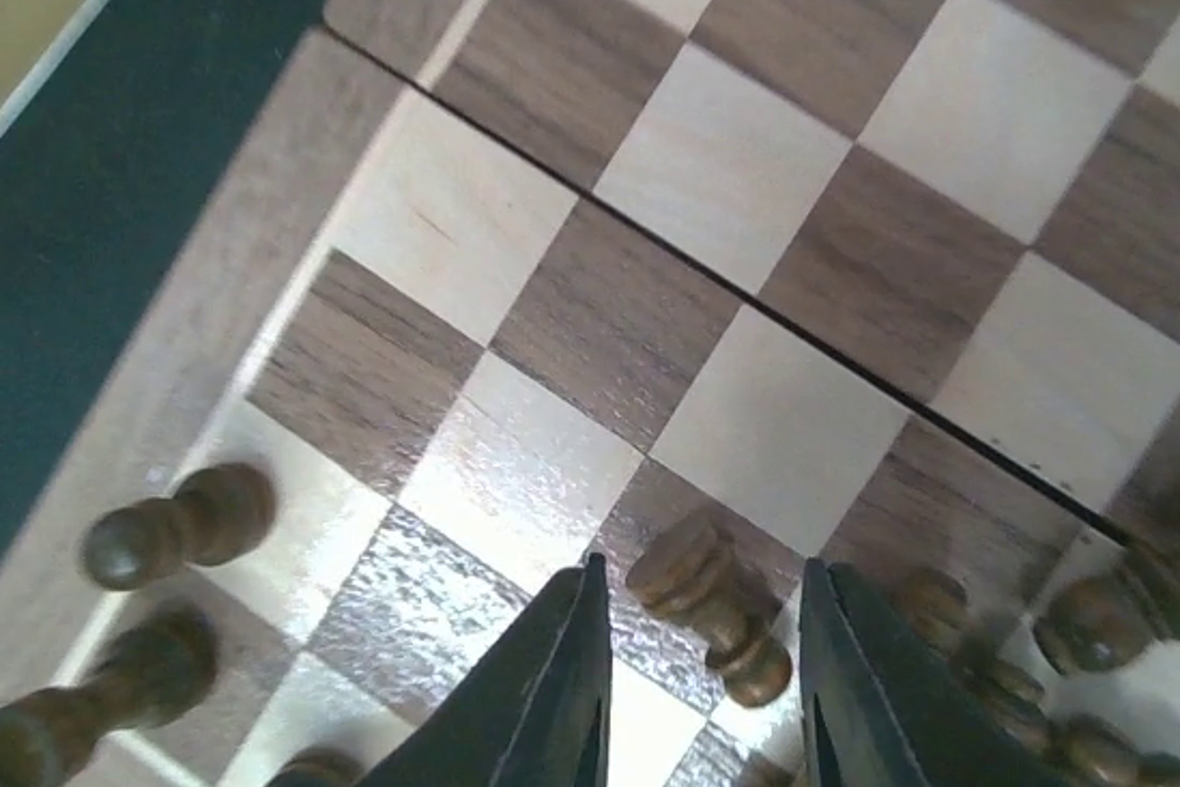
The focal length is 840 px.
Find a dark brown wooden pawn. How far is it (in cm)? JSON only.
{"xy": [218, 517], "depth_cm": 12.8}
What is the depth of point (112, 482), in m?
0.142
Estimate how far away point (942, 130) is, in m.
0.127
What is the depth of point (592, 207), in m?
0.133
